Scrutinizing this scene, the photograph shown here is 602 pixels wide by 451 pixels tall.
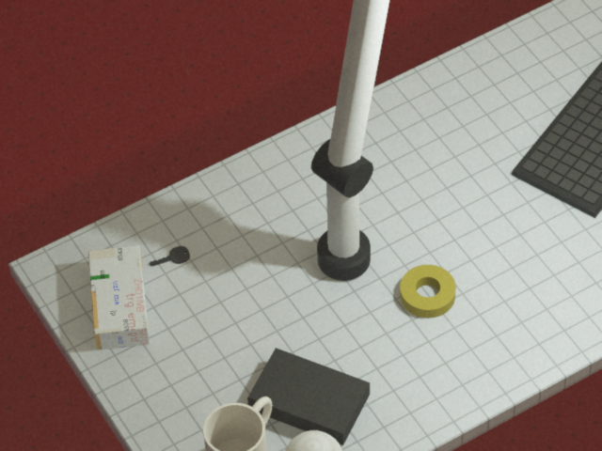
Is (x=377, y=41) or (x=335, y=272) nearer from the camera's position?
(x=377, y=41)

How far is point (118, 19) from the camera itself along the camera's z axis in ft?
13.755

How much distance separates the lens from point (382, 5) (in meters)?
2.528

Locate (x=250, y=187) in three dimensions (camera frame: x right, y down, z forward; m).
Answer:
(-0.068, -0.051, 2.969)

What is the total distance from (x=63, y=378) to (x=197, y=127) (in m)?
0.580

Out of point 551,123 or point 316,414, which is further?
point 551,123

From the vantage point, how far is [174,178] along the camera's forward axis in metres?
3.959

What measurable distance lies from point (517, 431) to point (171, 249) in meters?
0.940

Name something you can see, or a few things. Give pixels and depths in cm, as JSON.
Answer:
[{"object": "mug", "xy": [237, 427], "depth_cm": 270.6}]

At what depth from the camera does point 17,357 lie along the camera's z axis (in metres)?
3.736

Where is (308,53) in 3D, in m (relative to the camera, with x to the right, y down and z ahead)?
(0.013, -0.323, 4.128)

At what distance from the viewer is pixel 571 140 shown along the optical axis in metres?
2.980

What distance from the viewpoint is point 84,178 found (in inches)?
156.08

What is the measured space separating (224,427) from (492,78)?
0.688m

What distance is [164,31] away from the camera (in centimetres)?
417.1

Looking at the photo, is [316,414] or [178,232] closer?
[316,414]

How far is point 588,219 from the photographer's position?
2921 mm

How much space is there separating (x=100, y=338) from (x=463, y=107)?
0.619 metres
